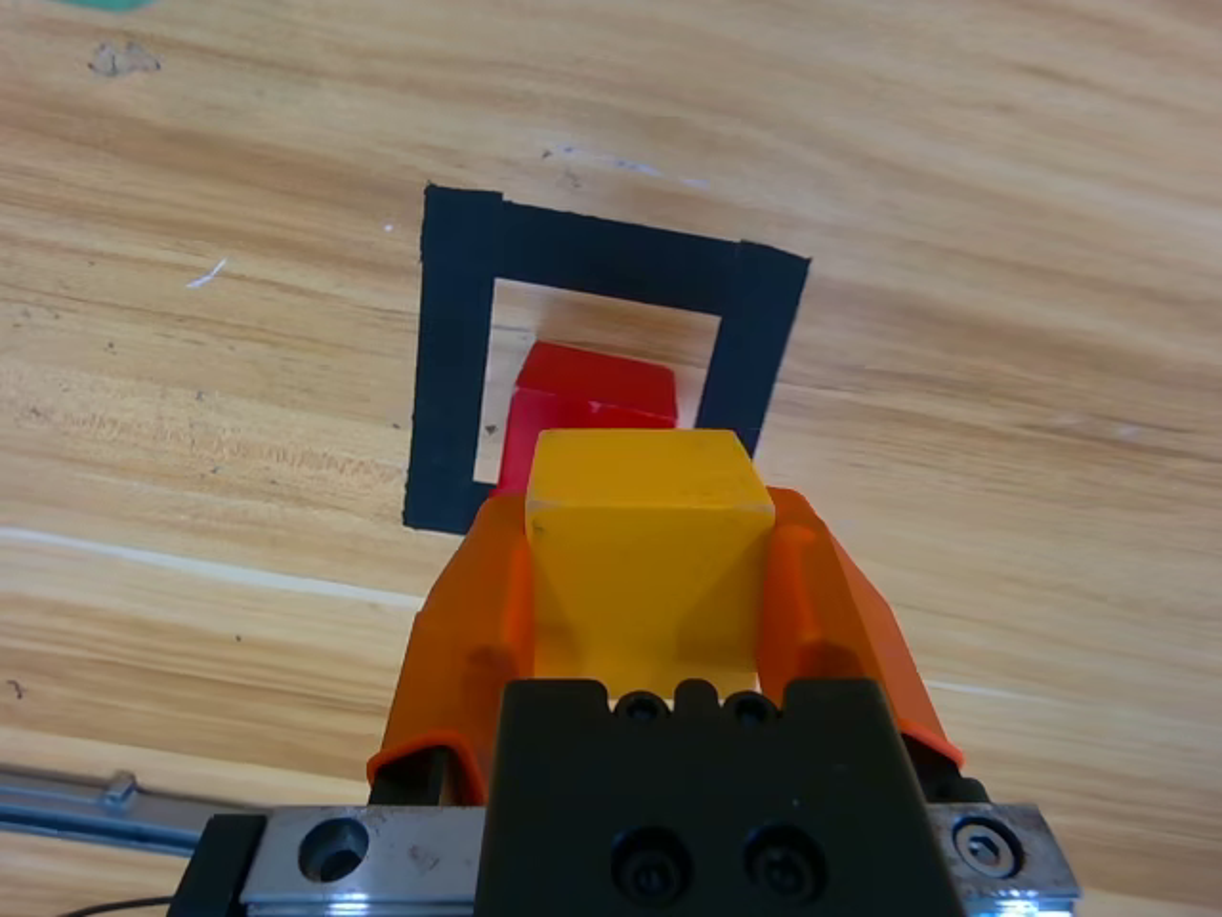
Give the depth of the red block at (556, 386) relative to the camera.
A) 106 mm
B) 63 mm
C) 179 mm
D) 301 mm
C
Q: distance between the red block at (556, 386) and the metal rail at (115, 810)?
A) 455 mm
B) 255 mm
B
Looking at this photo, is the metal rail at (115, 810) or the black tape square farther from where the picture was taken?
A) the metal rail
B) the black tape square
A
